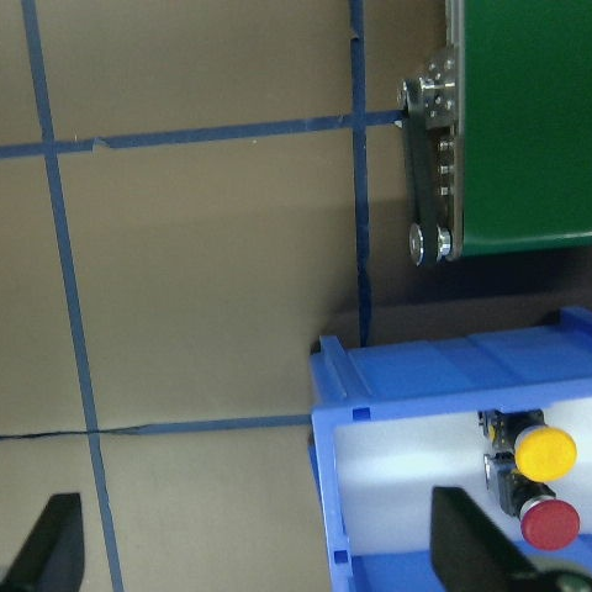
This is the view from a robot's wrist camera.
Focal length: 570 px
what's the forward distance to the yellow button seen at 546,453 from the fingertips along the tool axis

About 20.3 centimetres

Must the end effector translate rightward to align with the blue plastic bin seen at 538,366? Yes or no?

Yes

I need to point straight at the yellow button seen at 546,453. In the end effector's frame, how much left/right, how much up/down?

Right by 20.5 centimetres, down by 6.3 centimetres

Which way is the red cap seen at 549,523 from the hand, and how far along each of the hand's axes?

Right by 21.3 centimetres, down by 11.4 centimetres, forward by 21.0 centimetres

